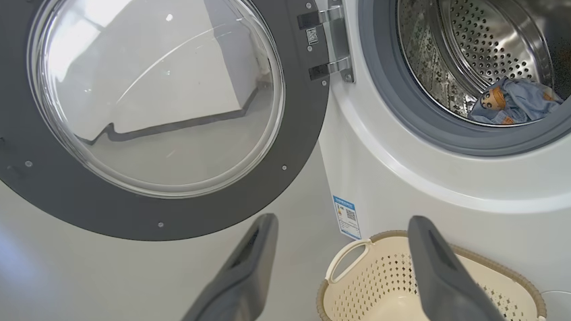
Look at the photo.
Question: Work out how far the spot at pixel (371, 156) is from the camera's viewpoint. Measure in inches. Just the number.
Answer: 21.4

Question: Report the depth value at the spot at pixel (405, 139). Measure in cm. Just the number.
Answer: 48.9

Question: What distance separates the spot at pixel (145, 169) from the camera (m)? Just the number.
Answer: 0.448

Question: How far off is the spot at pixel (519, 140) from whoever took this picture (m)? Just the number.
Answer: 0.355

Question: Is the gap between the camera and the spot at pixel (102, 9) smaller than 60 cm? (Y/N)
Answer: Y

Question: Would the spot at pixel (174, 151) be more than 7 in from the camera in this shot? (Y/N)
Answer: Y

